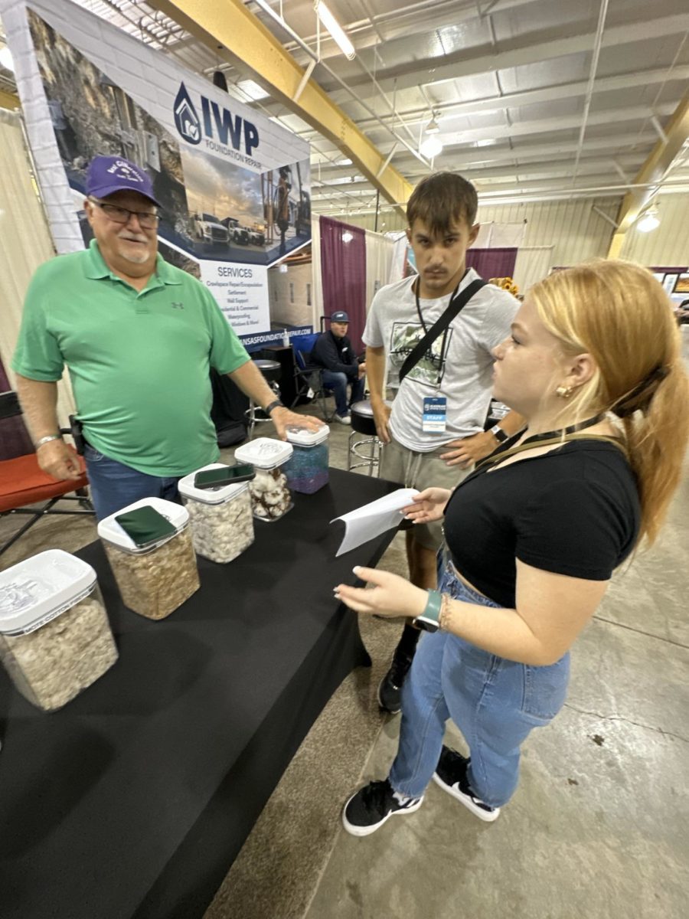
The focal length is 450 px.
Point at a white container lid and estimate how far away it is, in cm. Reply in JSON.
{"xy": [127, 541], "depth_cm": 76.5}
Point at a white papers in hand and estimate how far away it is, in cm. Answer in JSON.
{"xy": [373, 518], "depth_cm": 89.2}
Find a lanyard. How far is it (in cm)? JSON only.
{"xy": [424, 325], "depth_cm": 135.9}
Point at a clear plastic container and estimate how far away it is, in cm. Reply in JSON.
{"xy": [152, 562], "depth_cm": 80.7}
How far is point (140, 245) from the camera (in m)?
1.220
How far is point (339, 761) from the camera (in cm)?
135.3
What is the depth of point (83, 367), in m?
1.209
